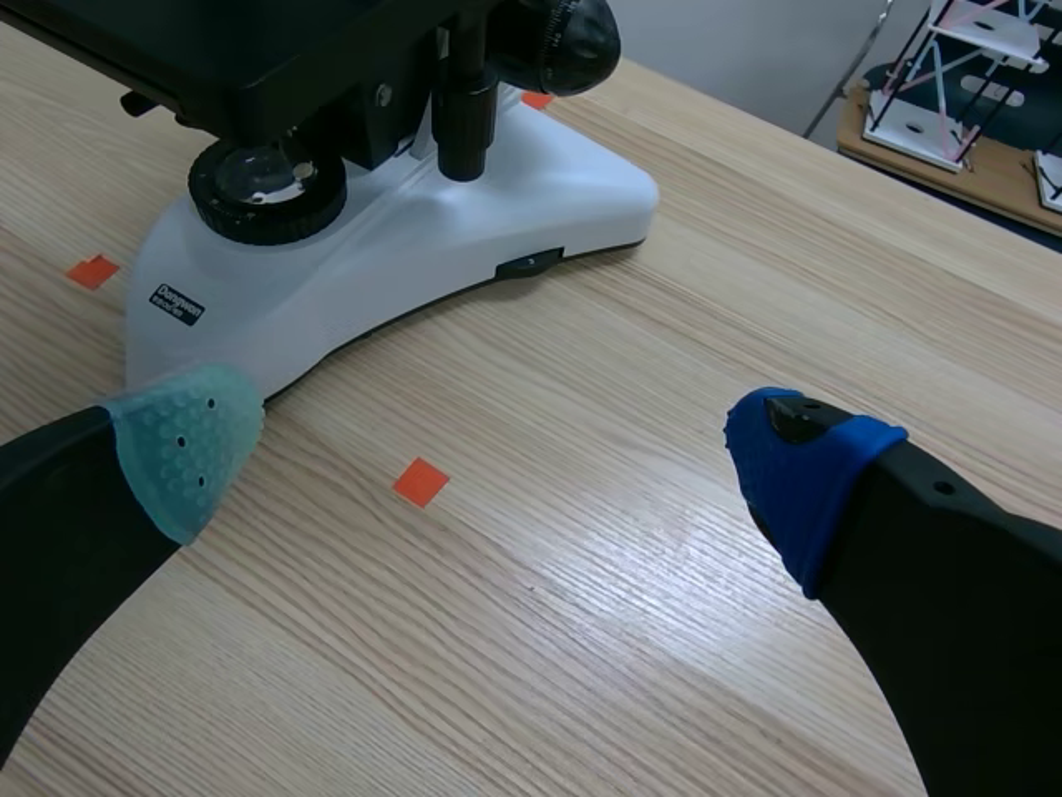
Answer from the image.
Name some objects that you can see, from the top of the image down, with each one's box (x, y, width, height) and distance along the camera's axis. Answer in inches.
orange tape square: [66, 254, 53, 37]; 13.5 in
orange tape square: [393, 458, 57, 50]; 12.0 in

